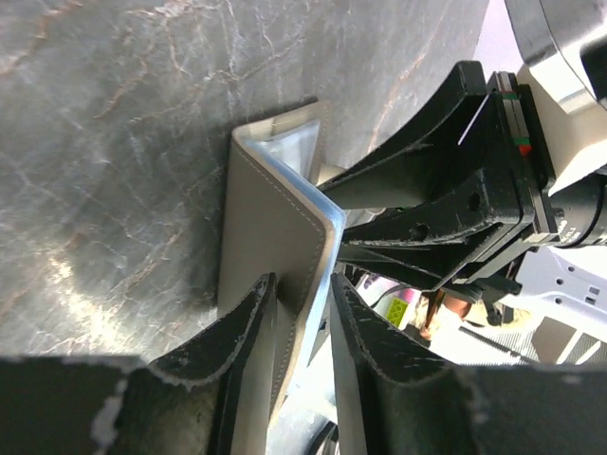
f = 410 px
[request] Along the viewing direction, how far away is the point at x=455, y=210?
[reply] That's 17.0 cm.
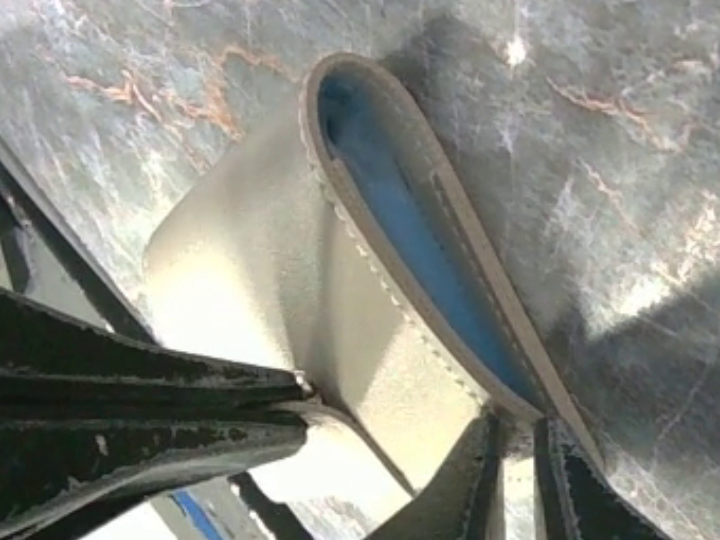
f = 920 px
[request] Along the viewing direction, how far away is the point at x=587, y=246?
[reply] That's 12.7 cm.
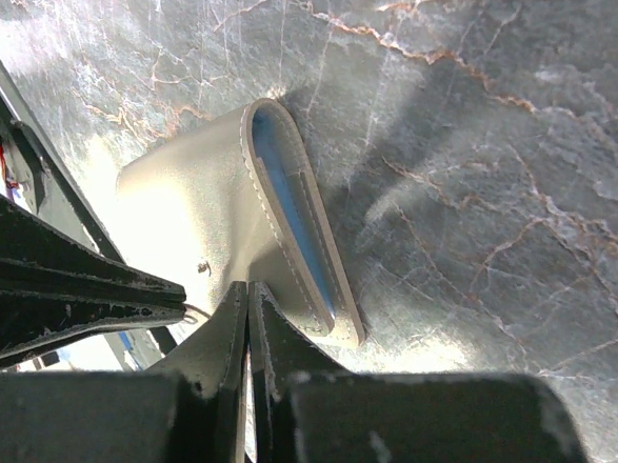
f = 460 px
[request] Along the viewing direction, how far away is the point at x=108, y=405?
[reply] That's 3.0 cm.
